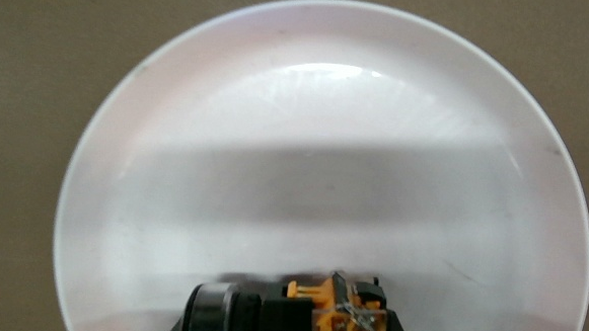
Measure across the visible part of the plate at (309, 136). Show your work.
Physical size ≈ 17.2 cm
Opposite edges: (65, 181), (584, 202)
Apparent size = sqrt((584 - 65)^2 + (202 - 181)^2) = 519 px
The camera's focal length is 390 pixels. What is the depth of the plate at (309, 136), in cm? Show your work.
Depth = focal length * physical size / apparent size = 390 * 17.2 / 519 = 12.9 cm
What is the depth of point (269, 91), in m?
0.140
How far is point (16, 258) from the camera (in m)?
0.160
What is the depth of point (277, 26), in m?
0.127
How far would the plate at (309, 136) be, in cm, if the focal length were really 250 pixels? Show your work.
Depth = focal length * physical size / apparent size = 250 * 17.2 / 519 = 8.3 cm
